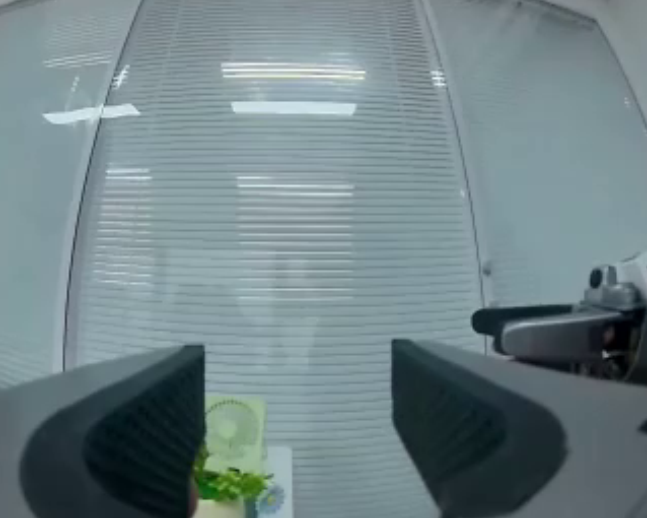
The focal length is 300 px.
**What is the distance between the camera and the spot at pixel (485,259)? Use metres. Round it.**
About 0.72 m from the camera.

**Distance of the spot at pixel (65,208) from the lens? Use metres. Round it.**
About 0.66 m.

**Between the spot at pixel (175,153) and the spot at pixel (211,458), which is nearer the lens?**
The spot at pixel (211,458).

**What's the range from the camera to the spot at pixel (57,53)? Use metres. Round it.**
That's 0.69 m.

**Say how far the spot at pixel (57,53) is from the spot at pixel (65,208). Use metres. Round it.**
Around 0.62 m.

**Tell me how far into the scene the spot at pixel (439,82) sits, measured from the camera. Use metres. Round it.**
It's 0.79 m away.

